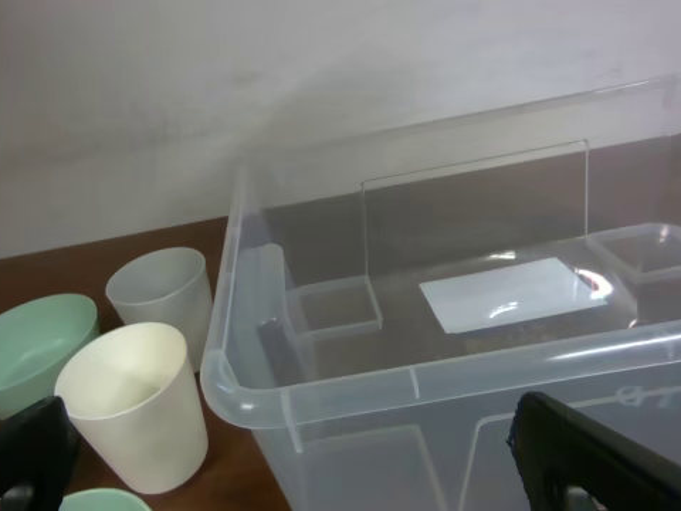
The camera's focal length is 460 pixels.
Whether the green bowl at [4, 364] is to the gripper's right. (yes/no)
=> No.
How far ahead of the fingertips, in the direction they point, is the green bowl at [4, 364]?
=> 248mm.
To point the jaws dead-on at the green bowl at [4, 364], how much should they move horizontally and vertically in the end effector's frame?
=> 258mm to the left, 189mm down.
